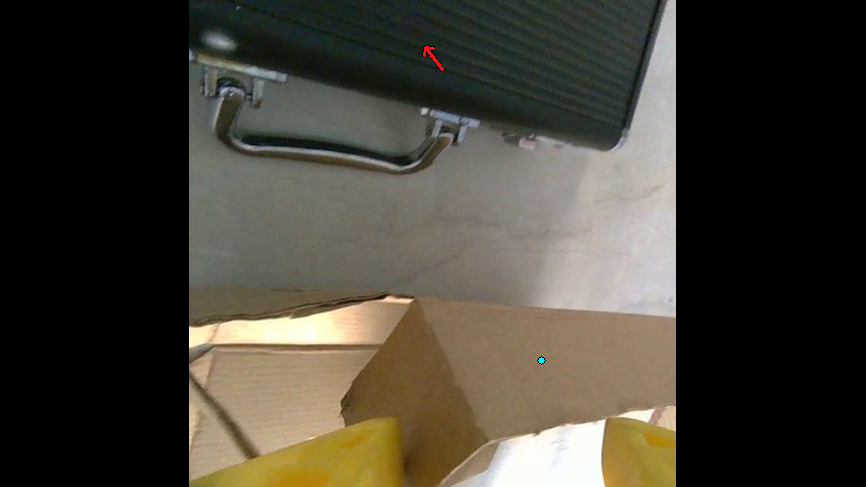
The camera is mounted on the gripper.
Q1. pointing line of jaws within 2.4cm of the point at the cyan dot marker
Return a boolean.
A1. True

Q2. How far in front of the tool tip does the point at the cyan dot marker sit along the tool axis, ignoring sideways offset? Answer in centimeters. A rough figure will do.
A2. 3

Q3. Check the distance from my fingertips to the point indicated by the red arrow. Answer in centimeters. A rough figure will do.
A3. 14

